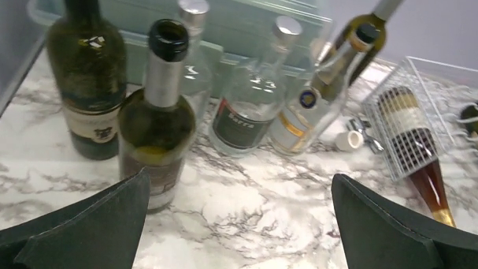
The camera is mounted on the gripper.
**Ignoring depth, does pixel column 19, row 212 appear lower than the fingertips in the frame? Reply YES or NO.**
YES

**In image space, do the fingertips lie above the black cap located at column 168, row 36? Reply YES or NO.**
NO

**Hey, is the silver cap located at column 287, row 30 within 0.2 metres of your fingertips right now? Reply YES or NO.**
NO

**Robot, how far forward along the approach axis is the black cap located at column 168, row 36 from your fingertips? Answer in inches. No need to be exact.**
approx. 4 inches

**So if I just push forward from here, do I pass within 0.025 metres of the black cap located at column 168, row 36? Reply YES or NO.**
NO

